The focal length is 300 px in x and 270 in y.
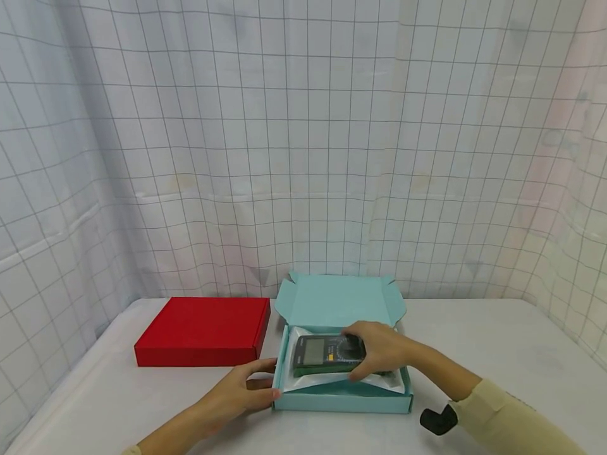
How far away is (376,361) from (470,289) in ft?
1.627

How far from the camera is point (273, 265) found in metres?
0.786

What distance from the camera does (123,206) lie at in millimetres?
686

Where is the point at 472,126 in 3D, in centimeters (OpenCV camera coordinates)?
(37.6, -24.9, 64.5)

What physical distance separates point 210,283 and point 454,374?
0.606m

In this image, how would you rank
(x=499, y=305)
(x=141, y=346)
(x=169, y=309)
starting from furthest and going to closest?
(x=499, y=305) > (x=169, y=309) > (x=141, y=346)

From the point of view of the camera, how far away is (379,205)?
73.5 centimetres

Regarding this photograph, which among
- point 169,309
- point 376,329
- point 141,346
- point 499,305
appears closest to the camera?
point 376,329

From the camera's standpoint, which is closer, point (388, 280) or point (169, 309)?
point (169, 309)

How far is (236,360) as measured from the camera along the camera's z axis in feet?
1.885

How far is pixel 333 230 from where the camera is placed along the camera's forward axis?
0.761 meters

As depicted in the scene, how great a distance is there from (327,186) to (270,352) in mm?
420

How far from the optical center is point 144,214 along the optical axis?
0.703m

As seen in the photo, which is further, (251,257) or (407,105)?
(251,257)

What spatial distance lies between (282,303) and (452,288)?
0.484 m

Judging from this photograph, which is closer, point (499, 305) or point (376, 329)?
point (376, 329)

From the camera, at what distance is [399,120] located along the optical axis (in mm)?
647

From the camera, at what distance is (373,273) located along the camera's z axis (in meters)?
0.814

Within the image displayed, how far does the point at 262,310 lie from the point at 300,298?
93 mm

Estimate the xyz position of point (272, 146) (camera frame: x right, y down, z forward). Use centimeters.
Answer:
(-6.7, -19.5, 66.8)

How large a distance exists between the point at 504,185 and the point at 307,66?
1.777 feet

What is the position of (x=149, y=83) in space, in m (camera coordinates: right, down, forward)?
(-0.295, -0.308, 0.609)

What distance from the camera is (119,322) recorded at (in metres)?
0.695
